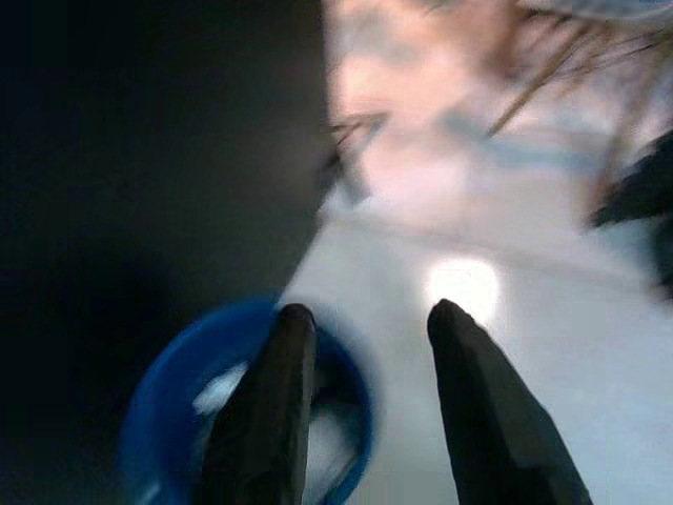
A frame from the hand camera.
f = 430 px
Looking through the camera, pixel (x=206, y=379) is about 23.3 inches away.
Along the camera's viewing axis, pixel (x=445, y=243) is 38.4 inches out.
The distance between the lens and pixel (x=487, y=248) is 38.0 inches.
